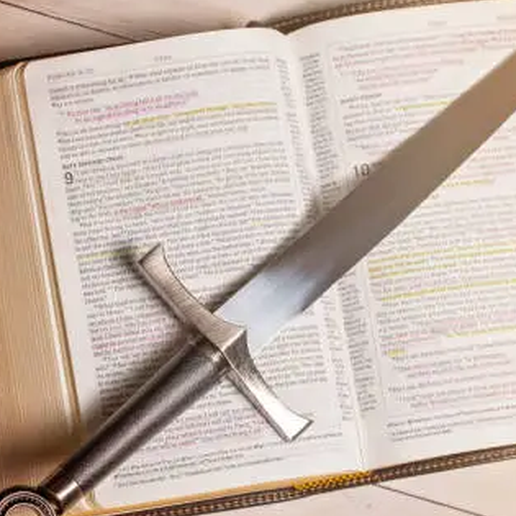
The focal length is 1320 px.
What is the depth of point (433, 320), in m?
0.61
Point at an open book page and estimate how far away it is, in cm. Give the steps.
Pixel: (212, 226)
Edges: (143, 43), (235, 485)
Span in pixels = √((235 − 143)² + (485 − 43)²) = 451 px
Actual span ≈ 20.5 cm
Distance = focal length × actual span ÷ span in pixels = 1320 × 20.5 ÷ 451 = 60.0 cm
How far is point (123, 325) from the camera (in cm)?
59.7
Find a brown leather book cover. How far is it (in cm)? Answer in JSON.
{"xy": [316, 485], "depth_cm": 60.9}
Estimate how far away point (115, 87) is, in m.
0.60
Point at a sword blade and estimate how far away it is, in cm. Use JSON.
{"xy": [410, 172], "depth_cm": 59.5}
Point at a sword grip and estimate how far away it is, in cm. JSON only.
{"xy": [105, 449], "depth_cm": 54.7}
